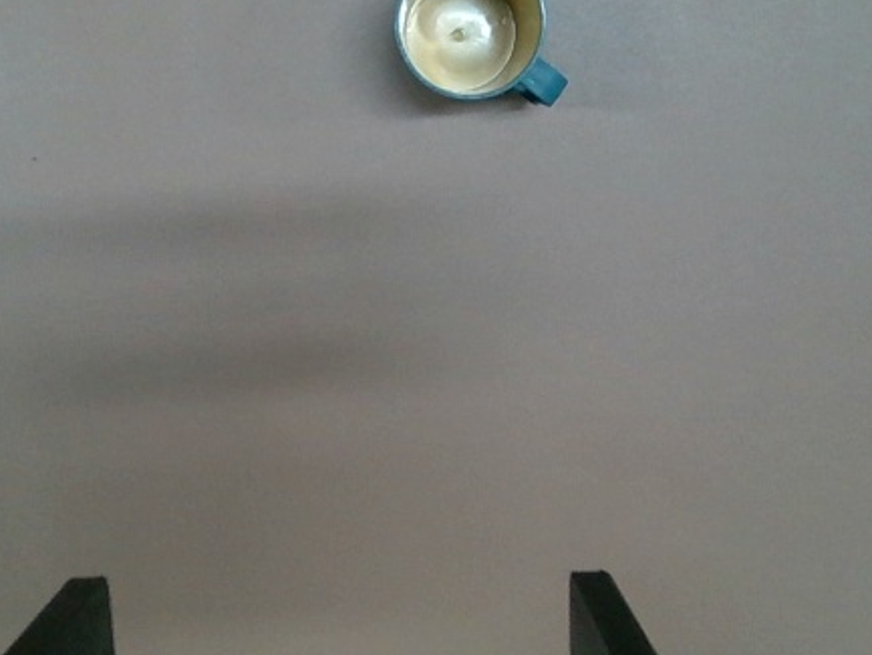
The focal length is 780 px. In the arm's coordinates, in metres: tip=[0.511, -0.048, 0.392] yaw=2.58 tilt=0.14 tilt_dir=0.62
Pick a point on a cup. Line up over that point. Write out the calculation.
Cup: at (468, 7)
Spot straight below the gripper: (403, 250)
Gap right in the image ≈ 0.043 m
Gap up in the image ≈ 0.161 m
Image right, in the arm's axes = (cos(yaw), sin(yaw)) = (cos(2.58), sin(2.58)) = (-0.846, 0.533)
Image up, in the arm's axes = (-sin(yaw), cos(yaw)) = (-0.533, -0.846)
Move = gap right * image right + gap up * image up = 0.043 * (-0.846, 0.533) + 0.161 * (-0.533, -0.846) = (-0.122, -0.113) m
Goal = tip + move = (0.511, -0.048) + (-0.122, -0.113) = (0.389, -0.161) m
Length of the move = sqrt((-0.122)^2 + (-0.113)^2) = 0.166 m
Already lined up (within 0.02 m)? 0.166 >= 0.02, so no
